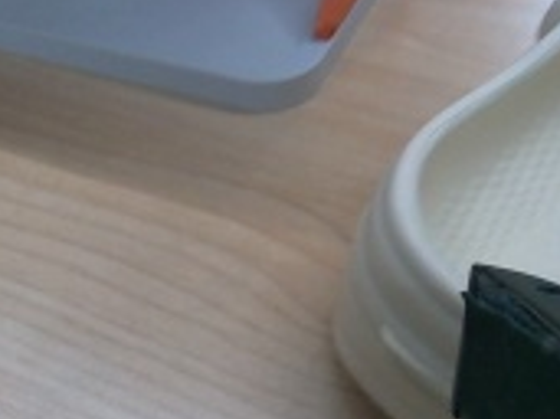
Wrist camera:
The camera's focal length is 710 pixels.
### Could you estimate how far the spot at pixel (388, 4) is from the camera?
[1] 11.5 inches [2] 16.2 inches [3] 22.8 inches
[1]

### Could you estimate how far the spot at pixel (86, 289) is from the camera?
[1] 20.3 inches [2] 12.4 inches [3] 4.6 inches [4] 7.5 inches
[4]

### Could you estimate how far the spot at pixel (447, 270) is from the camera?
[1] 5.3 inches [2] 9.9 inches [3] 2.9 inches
[1]

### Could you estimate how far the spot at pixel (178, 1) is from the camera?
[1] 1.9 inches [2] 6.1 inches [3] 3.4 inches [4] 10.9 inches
[4]

